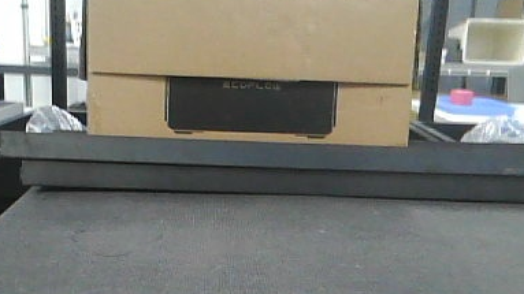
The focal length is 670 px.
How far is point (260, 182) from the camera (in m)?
0.94
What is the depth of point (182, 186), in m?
0.93
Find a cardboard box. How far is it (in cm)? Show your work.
Pixel: (248, 63)
Edges: (86, 56), (411, 68)
Size in the image = sqrt((411 - 86)^2 + (68 - 56)^2) = 325 px
Physical size: about 44.7 cm
Distance from the camera = focal length * physical size / size in the image = 670 * 44.7 / 325 = 92.2 cm
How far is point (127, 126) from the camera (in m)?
0.93
